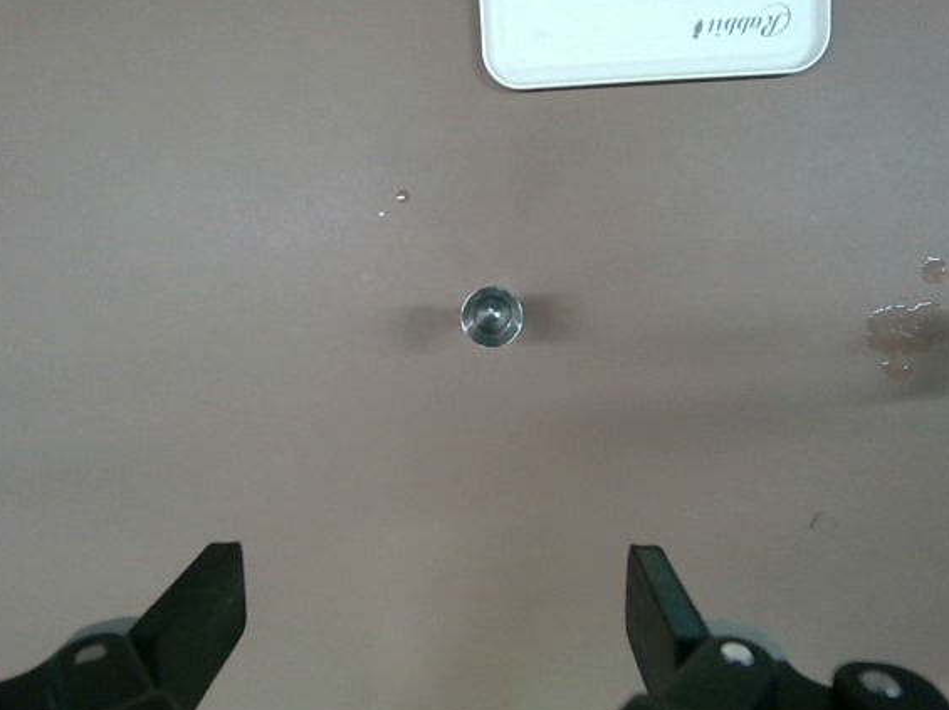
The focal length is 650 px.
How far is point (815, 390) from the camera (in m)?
0.619
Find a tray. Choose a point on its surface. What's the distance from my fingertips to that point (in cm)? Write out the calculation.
Where the fingertips would meet: pixel (436, 583), depth ≈ 16.4 cm
Tray: pixel (657, 9), depth ≈ 57.7 cm
Forward = object depth − fingertip depth = 57.7 − 16.4 = 41.3 cm
Right of the fingertips ≈ 17.1 cm
Down from the fingertips ≈ -35.6 cm
Total distance = √(forward² + right² + down²) = √(41.3² + 17.1² + (-35.6)²) = 57.1 cm
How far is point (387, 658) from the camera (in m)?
0.663
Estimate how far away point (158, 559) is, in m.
0.656
